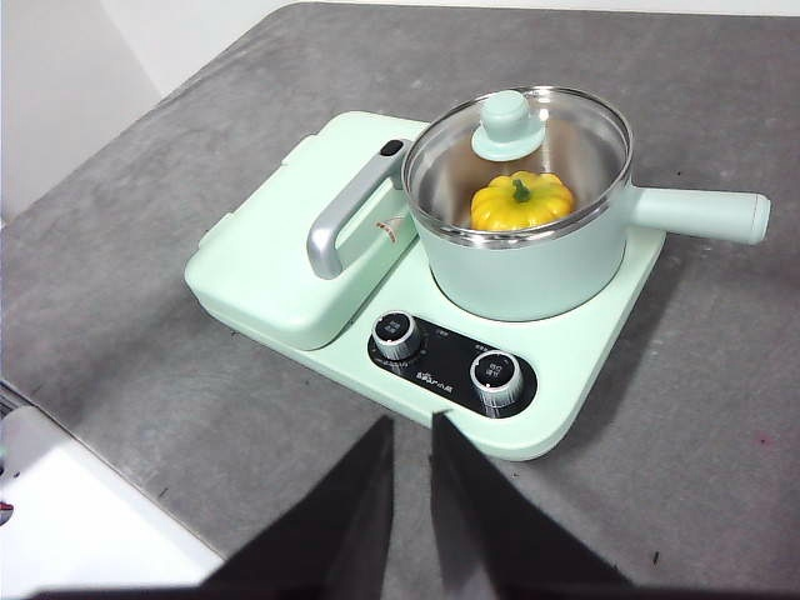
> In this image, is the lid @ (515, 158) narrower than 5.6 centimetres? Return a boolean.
false
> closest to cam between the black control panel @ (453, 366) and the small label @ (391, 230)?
the black control panel
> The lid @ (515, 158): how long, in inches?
6.0 inches
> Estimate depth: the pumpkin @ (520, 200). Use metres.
0.415 metres
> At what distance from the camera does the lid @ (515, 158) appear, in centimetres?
36.8 centimetres
